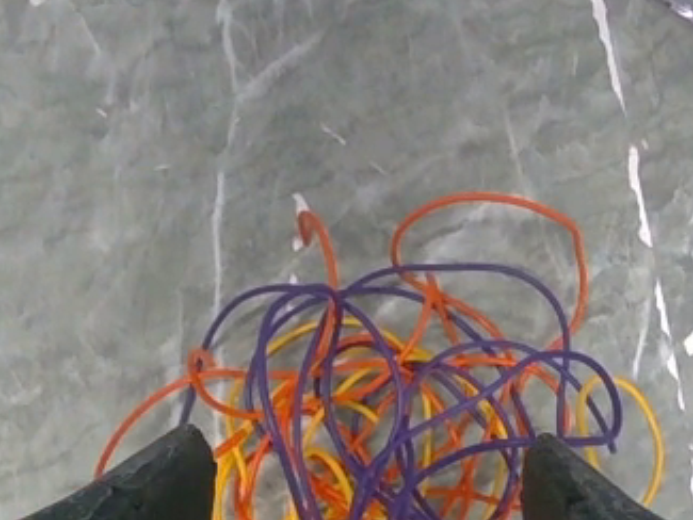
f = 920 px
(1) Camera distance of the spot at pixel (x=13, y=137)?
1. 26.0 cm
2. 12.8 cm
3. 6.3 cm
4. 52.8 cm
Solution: 1
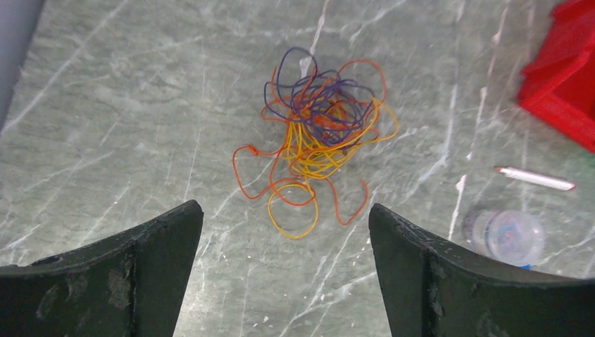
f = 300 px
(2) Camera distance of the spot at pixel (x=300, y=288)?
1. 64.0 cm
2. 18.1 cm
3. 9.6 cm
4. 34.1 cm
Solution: 4
